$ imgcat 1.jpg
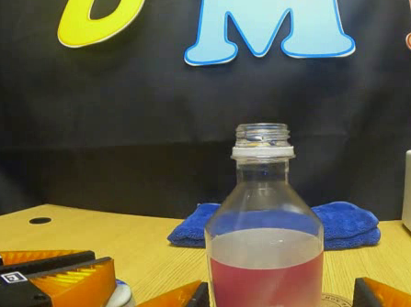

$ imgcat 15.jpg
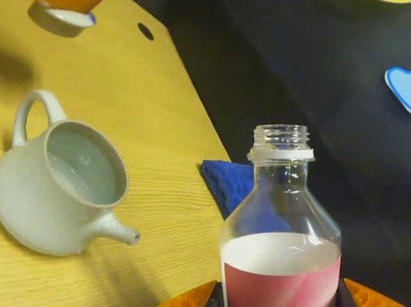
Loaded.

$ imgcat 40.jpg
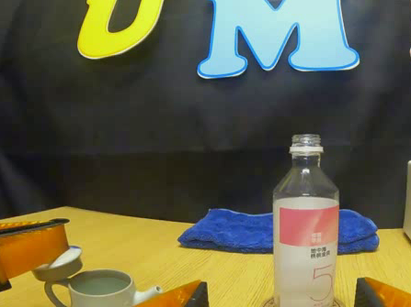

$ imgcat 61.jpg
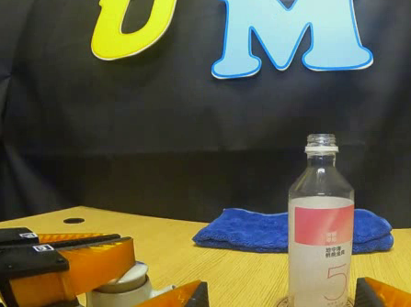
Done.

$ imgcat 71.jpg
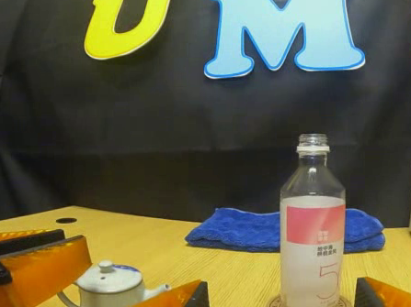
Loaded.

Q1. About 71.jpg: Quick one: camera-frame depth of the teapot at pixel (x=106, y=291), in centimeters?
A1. 19.9 cm

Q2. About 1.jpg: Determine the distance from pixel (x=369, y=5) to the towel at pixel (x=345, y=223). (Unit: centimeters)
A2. 52.7 cm

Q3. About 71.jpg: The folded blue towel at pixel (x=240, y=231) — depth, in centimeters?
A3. 51.1 cm

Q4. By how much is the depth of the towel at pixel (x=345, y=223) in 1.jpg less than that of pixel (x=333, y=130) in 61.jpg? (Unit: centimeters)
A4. 13.4 cm

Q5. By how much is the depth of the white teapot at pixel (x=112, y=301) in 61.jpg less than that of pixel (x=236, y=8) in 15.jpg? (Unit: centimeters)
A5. 42.5 cm

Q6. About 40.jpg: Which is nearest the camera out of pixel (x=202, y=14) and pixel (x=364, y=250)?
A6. pixel (x=364, y=250)

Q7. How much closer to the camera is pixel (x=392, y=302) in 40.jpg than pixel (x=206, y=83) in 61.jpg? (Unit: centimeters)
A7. 56.2 cm

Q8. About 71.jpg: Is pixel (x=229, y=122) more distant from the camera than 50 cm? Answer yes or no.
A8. yes

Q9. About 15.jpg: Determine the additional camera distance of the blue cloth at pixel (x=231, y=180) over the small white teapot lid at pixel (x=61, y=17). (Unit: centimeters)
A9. 31.9 cm

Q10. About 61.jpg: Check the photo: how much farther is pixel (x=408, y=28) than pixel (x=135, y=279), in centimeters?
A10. 25.6 cm

